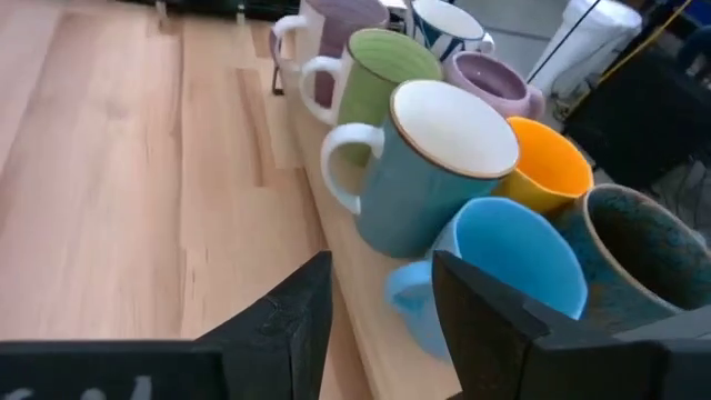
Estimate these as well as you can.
Question: Would shifting the blue mug at (497, 235) to the right, in the camera's view, reduce its clearance from the green mug at (383, 60)?
Answer: no

Question: Leave the leftmost of the two items and take the other. Which one gets taken, the blue mug at (497, 235) or the green mug at (383, 60)?
Answer: the blue mug

Question: With the camera turning leftward, would whatever is at the centre of the current view leave the shot later or earlier than the orange mug at (531, 183)?
Answer: later

Question: If the image is covered over from the top downward, is the green mug at (383, 60) hidden before the blue mug at (497, 235)?
Answer: yes

